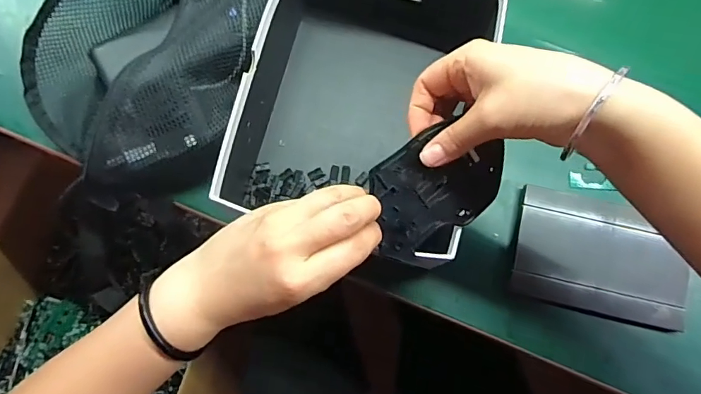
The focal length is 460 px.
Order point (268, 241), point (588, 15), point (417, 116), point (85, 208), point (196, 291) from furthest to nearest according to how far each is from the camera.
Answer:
1. point (588, 15)
2. point (85, 208)
3. point (417, 116)
4. point (196, 291)
5. point (268, 241)

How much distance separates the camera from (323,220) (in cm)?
25.8

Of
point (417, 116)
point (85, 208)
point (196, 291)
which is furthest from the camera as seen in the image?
point (85, 208)

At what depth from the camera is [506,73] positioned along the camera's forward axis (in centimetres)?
26.5

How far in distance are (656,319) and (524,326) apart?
4.45 inches

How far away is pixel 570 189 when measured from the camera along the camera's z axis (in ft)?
1.43

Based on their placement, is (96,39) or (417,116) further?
(96,39)

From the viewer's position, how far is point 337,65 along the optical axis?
1.569 feet

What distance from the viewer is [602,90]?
0.25 meters

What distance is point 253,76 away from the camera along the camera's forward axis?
37.9 cm

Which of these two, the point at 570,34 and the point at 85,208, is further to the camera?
the point at 570,34

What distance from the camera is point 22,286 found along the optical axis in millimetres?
801

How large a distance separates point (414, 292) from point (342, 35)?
26.9 cm

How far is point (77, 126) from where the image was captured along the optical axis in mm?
438

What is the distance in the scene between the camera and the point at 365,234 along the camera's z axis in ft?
0.89

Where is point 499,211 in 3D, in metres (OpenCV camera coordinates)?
(0.138, 0.014, 0.428)

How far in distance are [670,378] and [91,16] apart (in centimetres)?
61.8

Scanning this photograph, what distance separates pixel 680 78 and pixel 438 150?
0.50 meters

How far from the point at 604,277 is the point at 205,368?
21.87 inches

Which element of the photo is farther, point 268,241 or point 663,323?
point 663,323

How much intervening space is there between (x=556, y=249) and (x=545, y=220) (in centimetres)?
2.8

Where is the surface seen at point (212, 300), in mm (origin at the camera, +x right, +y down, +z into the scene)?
(-85, 64, 281)

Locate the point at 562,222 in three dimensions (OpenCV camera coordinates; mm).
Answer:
(191, 23, 417)
